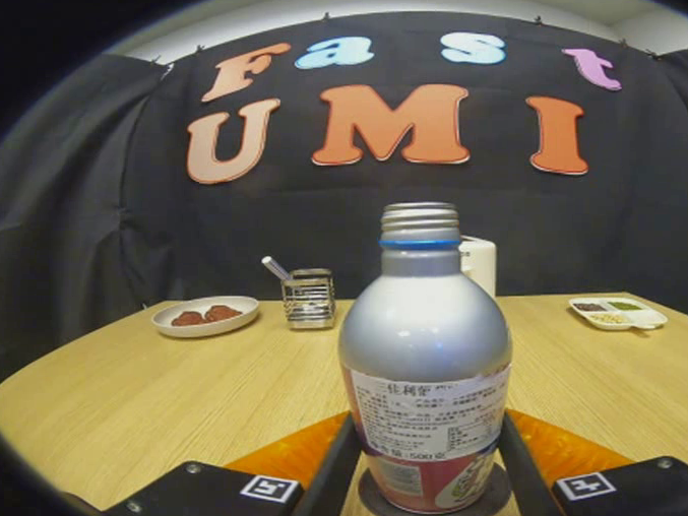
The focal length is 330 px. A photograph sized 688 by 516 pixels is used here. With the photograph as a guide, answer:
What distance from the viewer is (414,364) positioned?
91 millimetres

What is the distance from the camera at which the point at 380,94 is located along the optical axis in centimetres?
68.6

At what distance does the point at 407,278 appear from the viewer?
105 mm

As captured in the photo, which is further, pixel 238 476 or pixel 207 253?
pixel 207 253

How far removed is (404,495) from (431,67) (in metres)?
0.845

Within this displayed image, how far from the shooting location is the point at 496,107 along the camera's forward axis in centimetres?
62.8

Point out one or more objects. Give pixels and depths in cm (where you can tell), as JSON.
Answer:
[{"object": "dark round coaster", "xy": [433, 513]}, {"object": "silver bottle", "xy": [426, 348], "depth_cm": 9.1}, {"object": "utensil", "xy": [309, 298], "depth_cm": 48.7}, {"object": "wooden table", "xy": [167, 399], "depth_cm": 28.7}, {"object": "white container", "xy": [481, 262]}, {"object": "divided white dish", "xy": [618, 312]}]

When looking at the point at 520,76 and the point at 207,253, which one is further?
the point at 207,253

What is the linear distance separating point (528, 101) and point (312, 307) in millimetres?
695

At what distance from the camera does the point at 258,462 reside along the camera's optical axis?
0.090 m

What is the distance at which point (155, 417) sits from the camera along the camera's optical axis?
9.87 inches

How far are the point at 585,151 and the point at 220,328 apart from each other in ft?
2.846

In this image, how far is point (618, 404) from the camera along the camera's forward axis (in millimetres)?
177

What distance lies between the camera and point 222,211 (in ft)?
2.761

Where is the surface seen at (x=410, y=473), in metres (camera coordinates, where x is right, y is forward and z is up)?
(0.021, 0.099, -0.093)

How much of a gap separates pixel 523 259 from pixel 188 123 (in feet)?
3.286

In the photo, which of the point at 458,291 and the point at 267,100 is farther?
the point at 267,100

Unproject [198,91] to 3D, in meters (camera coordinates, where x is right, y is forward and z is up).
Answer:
(-0.462, 0.798, 0.571)
